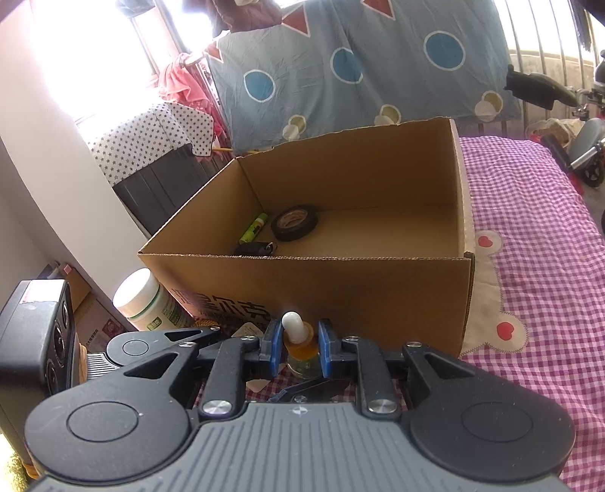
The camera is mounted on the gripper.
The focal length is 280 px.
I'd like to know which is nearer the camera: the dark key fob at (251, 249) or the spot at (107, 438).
It looks like the spot at (107, 438) is nearer.
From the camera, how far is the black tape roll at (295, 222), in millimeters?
388 millimeters, roughly.
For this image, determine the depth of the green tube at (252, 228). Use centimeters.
About 41.6 centimeters.
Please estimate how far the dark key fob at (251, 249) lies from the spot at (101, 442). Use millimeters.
Close to 338 millimeters.
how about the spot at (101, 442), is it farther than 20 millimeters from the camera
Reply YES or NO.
YES
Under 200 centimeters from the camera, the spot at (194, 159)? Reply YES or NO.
YES
